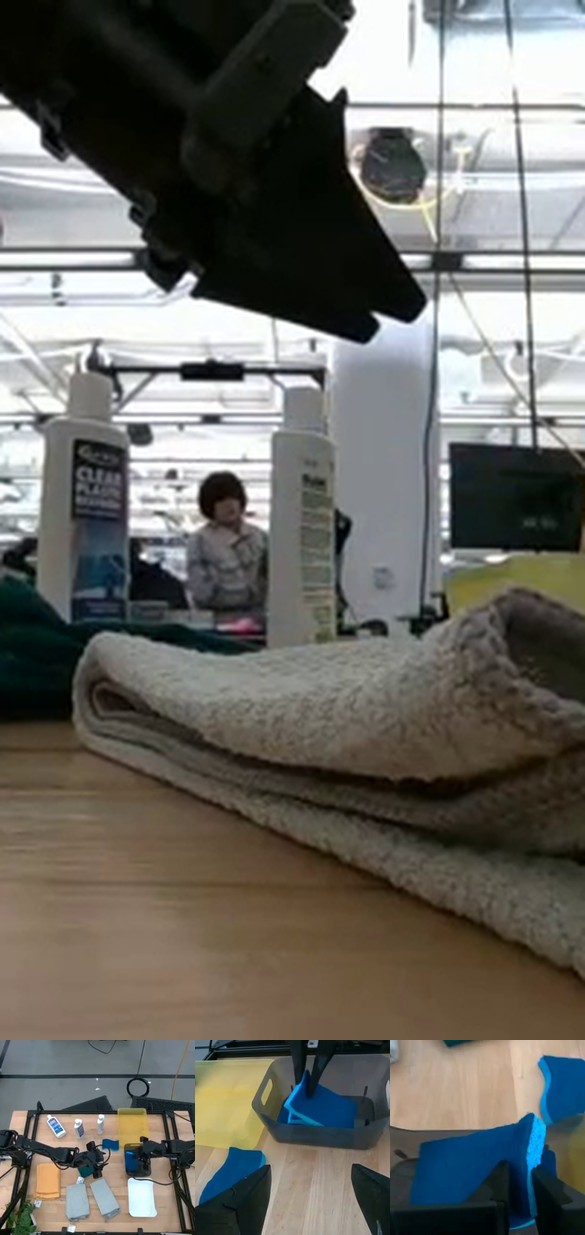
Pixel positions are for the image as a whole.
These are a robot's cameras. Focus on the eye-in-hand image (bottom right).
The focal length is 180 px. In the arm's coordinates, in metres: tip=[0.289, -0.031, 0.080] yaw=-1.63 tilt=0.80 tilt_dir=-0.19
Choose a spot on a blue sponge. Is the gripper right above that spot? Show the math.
Blue sponge: pixel (491, 1162)
Going straight down, the gripper lands at: (520, 1168)
Gap right in the picture ≈ -0.017 m
Gap up in the picture ≈ 0.004 m
Picture right, in the arm's axes = (cos(yaw), sin(yaw)) = (cos(-1.63), sin(-1.63)) = (-0.059, -0.998)
Picture up, in the arm's axes = (-sin(yaw), cos(yaw)) = (0.998, -0.059)
Move = gap right × picture right + gap up × picture up = -0.017 × (-0.059, -0.998) + 0.004 × (0.998, -0.059) = (0.005, 0.017) m
New position = tip + move = (0.289, -0.031) + (0.005, 0.017) = (0.294, -0.014) m
Distance to move = √(0.005² + 0.017²) = 0.018 m
Lined up (within 0.02 m)? 0.018 < 0.02, so yes
